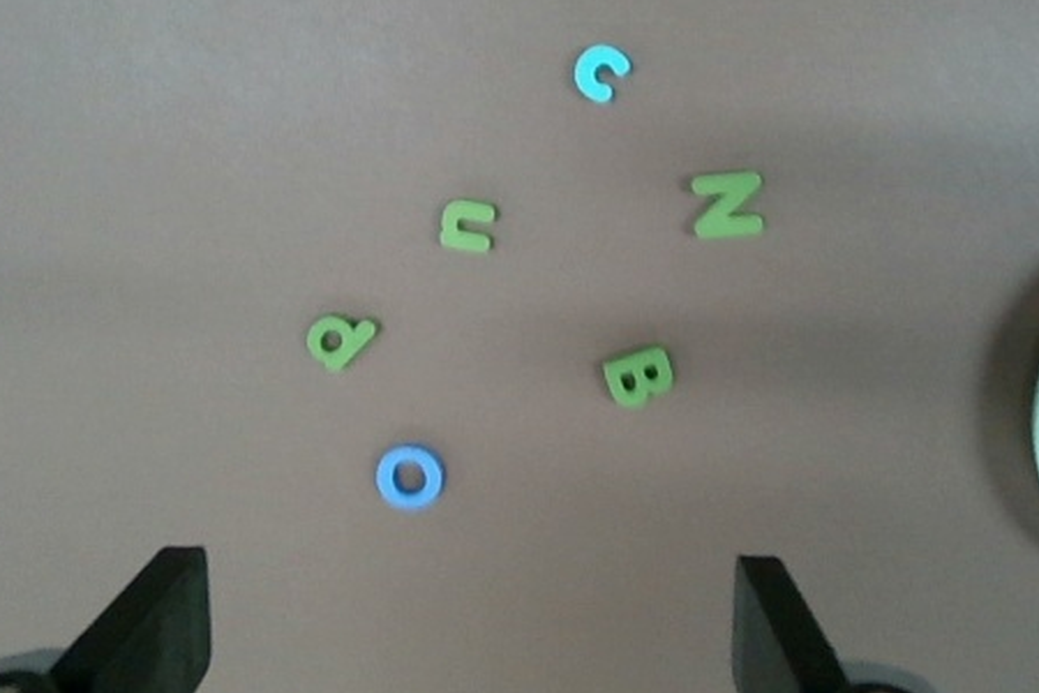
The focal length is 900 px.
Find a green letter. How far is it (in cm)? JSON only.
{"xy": [638, 375], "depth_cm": 43.2}
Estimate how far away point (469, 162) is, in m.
0.42
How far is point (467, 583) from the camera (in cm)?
46.3
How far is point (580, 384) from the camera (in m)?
0.44
